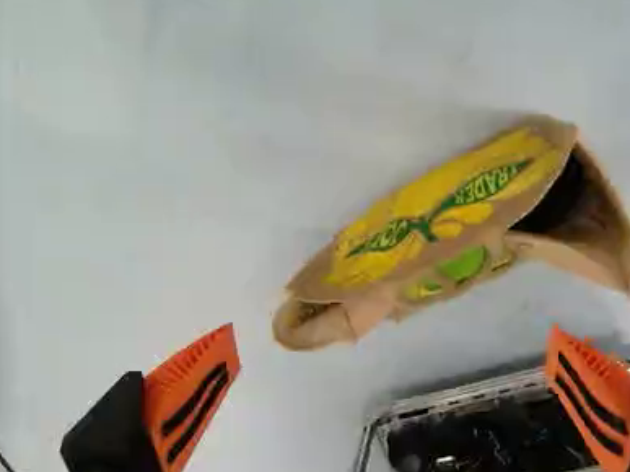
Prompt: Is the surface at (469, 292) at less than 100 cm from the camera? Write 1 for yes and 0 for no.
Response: 1

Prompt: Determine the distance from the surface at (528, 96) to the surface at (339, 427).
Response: About 82.2 cm

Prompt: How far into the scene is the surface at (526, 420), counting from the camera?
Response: About 66.4 cm

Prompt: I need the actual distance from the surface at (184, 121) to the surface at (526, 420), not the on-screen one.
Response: About 88.9 cm

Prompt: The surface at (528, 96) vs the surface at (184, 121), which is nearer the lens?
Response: The surface at (528, 96)

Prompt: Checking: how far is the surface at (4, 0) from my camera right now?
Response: About 89.8 cm

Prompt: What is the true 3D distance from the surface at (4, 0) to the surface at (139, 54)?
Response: About 30.4 cm

